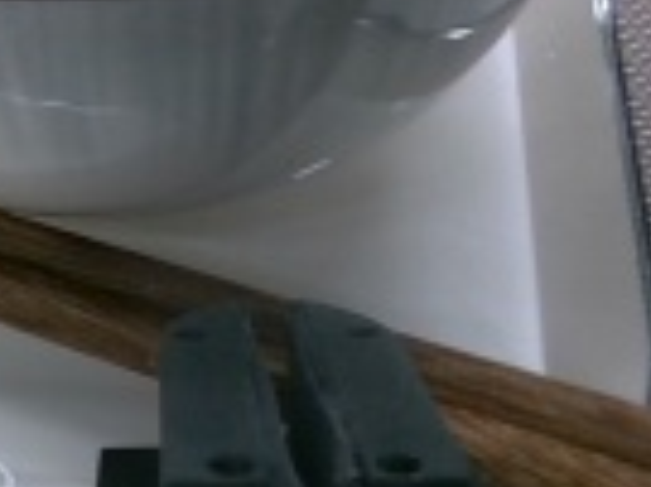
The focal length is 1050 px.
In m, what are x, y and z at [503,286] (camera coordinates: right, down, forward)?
(0.024, 0.006, 0.148)

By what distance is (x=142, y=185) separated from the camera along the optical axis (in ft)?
0.340

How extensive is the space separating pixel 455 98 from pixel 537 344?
4.4cm

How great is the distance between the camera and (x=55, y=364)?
13.3 centimetres

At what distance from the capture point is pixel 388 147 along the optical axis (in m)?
0.160

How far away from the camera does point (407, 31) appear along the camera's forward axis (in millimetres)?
98

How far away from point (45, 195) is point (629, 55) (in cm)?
11.1

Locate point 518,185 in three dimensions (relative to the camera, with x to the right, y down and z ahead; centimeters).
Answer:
(2.7, -0.8, 15.8)

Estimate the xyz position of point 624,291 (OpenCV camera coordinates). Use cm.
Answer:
(3.5, 0.6, 13.2)

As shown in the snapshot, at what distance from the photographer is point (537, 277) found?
149mm

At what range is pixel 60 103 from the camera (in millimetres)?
90

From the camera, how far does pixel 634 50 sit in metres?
0.182

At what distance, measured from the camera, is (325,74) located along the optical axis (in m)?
0.097

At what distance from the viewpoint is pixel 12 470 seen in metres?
0.124
